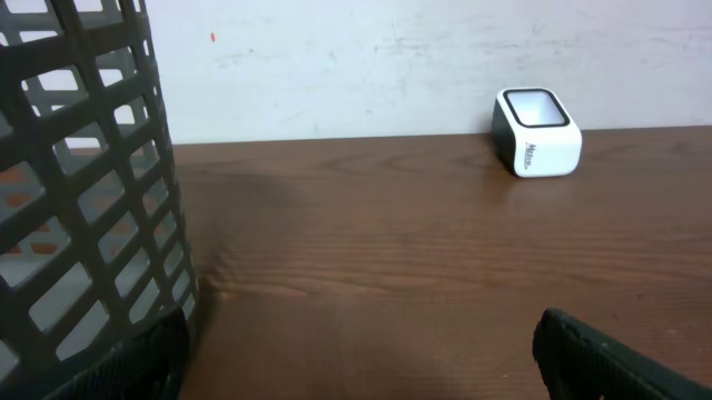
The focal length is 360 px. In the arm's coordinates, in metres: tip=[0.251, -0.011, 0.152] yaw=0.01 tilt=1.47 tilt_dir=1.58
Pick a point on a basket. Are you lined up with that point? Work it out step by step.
Basket: at (77, 190)
Going straight down, the gripper lands: below the picture
Gap right in the picture ≈ -0.107 m
Gap up in the picture ≈ 0.056 m
Picture right, in the arm's axes = (cos(yaw), sin(yaw)) = (cos(0.01), sin(0.01)) = (1.000, 0.010)
Picture up, in the arm's axes = (-sin(yaw), cos(yaw)) = (-0.010, 1.000)
Move = gap right × picture right + gap up × picture up = -0.107 × (1.000, 0.010) + 0.056 × (-0.010, 1.000) = (-0.108, 0.055) m
Goal = tip + move = (0.251, -0.011) + (-0.108, 0.055) = (0.143, 0.044) m
Length of the move = √((-0.108)² + 0.055²) = 0.121 m
Lined up (within 0.02 m)? 0.121 ≥ 0.02, so no
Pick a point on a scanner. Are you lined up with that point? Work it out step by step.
Scanner: at (537, 132)
Going straight down, the gripper lands: below the picture
Gap right in the picture ≈ 0.221 m
Gap up in the picture ≈ 0.361 m
Picture right, in the arm's axes = (cos(yaw), sin(yaw)) = (cos(0.01), sin(0.01)) = (1.000, 0.010)
Picture up, in the arm's axes = (-sin(yaw), cos(yaw)) = (-0.010, 1.000)
Move = gap right × picture right + gap up × picture up = 0.221 × (1.000, 0.010) + 0.361 × (-0.010, 1.000) = (0.217, 0.363) m
Goal = tip + move = (0.251, -0.011) + (0.217, 0.363) = (0.468, 0.352) m
Length of the move = √(0.217² + 0.363²) = 0.423 m
Lined up (within 0.02 m)? 0.423 ≥ 0.02, so no
